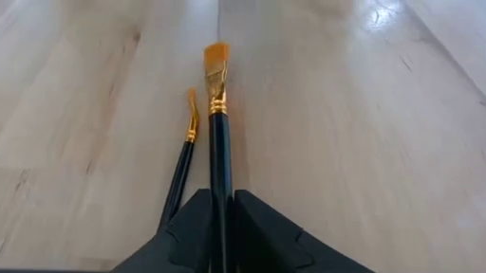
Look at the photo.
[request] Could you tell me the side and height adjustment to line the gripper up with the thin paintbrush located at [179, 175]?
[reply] left by 2 cm; up by 2 cm
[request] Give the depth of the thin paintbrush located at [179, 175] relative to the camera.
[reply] 9 cm
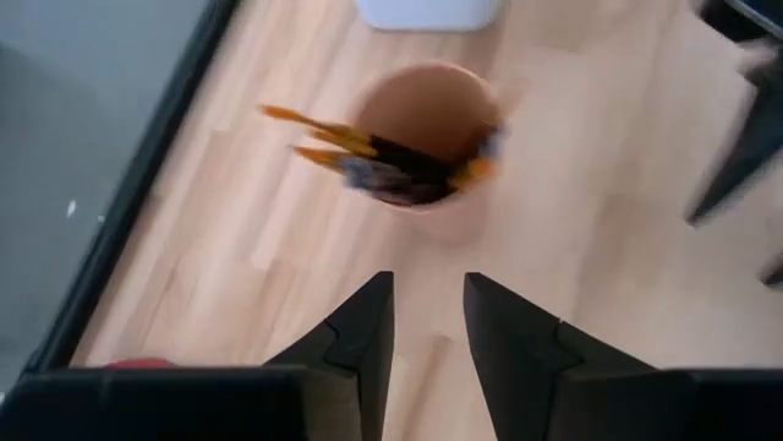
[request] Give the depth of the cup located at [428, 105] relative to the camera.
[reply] 22 cm
